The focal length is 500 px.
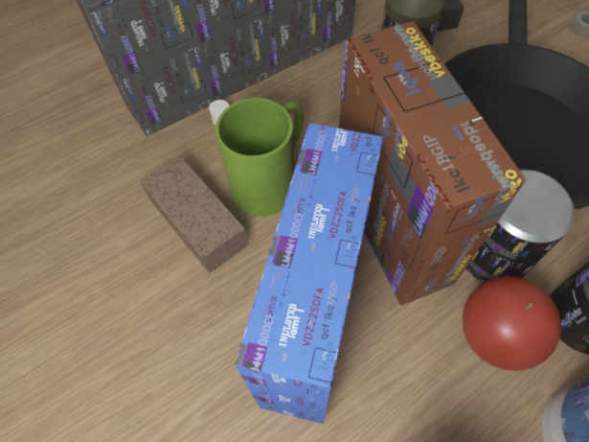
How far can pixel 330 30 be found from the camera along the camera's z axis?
2.115 ft

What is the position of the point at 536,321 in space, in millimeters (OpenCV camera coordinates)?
(202, 84, 407)

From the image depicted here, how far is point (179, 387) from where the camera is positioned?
1.527ft

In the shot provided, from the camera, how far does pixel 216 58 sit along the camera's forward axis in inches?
22.59

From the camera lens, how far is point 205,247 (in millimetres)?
488

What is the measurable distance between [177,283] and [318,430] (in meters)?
0.199

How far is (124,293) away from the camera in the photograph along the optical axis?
51.1 cm

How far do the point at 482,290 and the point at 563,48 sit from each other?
0.422 metres

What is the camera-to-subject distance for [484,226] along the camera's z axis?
0.384 m

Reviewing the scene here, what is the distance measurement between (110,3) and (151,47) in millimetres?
65

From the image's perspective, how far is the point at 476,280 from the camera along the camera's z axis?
1.660ft

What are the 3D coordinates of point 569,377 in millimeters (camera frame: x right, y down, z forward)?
(258, 147, 457)

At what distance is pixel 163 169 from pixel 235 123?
9.4 centimetres

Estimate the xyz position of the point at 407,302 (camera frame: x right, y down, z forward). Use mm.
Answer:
(113, 81, 493)

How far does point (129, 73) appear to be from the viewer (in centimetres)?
52.3

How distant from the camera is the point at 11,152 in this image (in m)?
0.599
